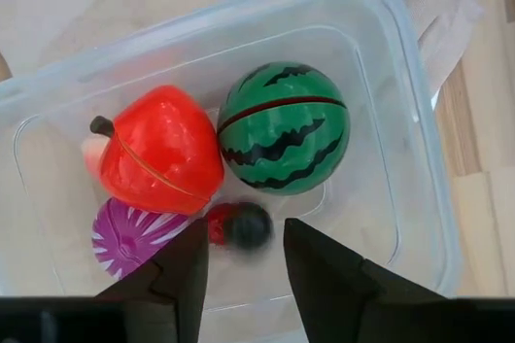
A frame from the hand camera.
<question>I need the width of the green striped ball located at (284, 128).</question>
<answer>5.4 cm</answer>
<question>Between the green striped ball located at (284, 128) and the tupperware located at (398, 146), how far is it?</question>
<answer>9.9 cm</answer>
